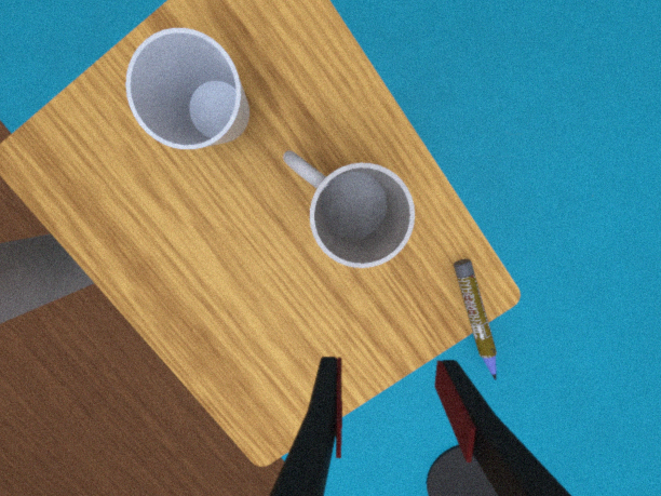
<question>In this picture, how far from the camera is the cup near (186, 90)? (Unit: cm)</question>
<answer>30.8 centimeters.</answer>
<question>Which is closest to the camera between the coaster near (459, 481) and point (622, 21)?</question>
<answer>Point (622, 21).</answer>
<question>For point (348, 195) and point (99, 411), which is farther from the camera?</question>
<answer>Point (99, 411).</answer>
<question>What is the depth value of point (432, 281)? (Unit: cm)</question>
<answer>35.1 centimeters.</answer>
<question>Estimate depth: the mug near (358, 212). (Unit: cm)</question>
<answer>33.6 centimeters.</answer>
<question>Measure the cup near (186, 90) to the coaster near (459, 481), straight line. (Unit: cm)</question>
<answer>48.1 centimeters.</answer>
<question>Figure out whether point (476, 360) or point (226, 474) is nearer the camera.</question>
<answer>Point (476, 360).</answer>
